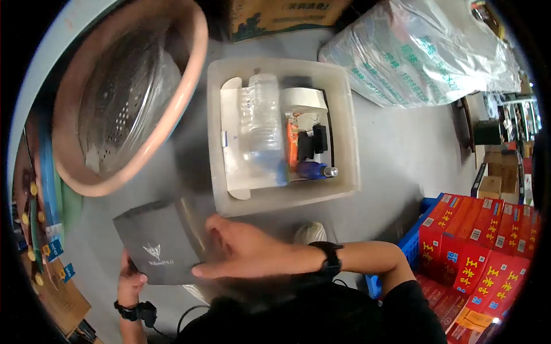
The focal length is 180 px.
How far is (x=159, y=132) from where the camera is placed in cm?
25.8

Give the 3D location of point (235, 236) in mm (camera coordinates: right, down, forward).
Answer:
(-56, 83, 216)

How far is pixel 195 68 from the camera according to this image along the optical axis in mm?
264

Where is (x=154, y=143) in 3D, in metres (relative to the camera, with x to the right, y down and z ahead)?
(-0.219, -0.053, 0.257)

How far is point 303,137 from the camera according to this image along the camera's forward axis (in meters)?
0.46

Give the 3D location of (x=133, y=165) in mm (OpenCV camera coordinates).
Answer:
(-272, -13, 250)

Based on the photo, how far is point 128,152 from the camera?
28.8 centimetres

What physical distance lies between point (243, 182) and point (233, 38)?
458 millimetres

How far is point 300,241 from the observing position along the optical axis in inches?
20.04

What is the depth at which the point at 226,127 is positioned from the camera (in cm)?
37.3

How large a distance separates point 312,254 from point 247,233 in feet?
0.31

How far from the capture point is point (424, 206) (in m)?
0.68

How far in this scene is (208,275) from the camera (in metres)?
0.18

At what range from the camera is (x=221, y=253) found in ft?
0.67
